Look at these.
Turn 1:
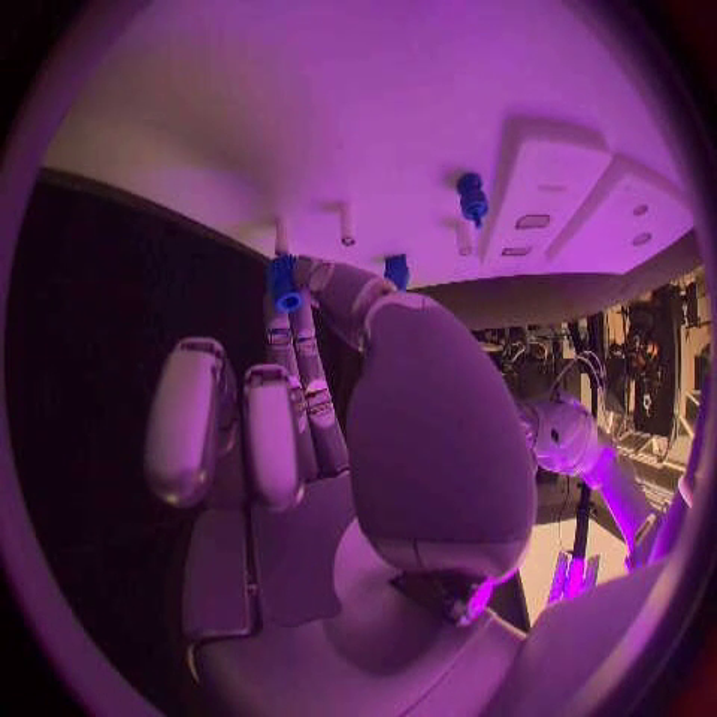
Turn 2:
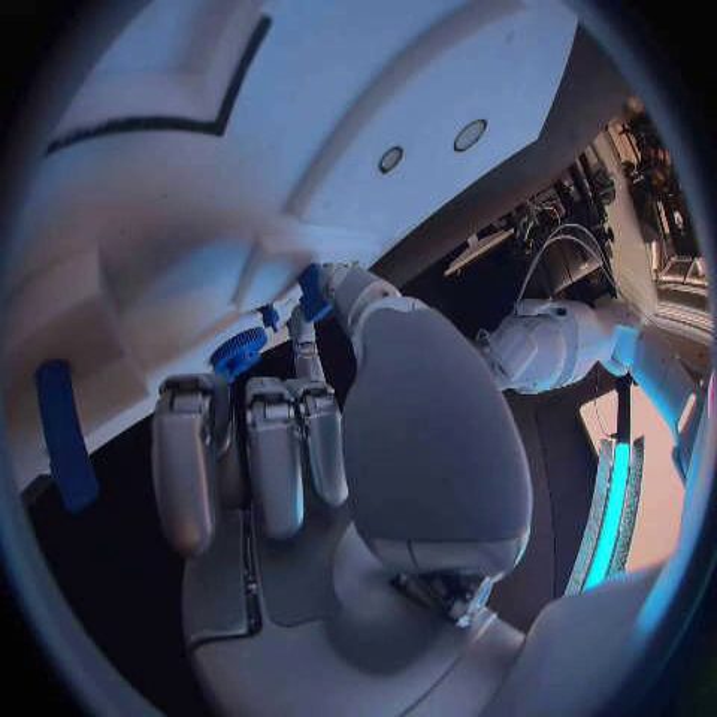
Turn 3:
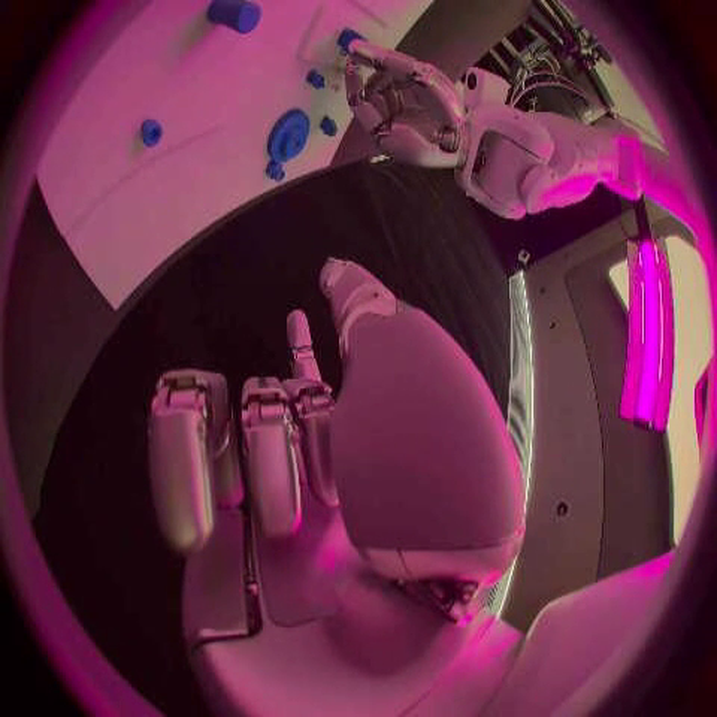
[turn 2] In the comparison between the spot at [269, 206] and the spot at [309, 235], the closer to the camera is the spot at [269, 206].
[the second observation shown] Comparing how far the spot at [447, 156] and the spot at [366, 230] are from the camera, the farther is the spot at [366, 230].
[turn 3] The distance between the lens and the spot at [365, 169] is eighty-four centimetres.
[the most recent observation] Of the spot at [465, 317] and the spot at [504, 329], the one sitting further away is the spot at [504, 329].
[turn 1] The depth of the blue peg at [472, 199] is seven centimetres.
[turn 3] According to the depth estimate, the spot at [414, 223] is ninety-eight centimetres from the camera.
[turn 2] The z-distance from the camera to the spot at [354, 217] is ten centimetres.
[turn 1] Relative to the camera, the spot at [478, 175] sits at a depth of seven centimetres.
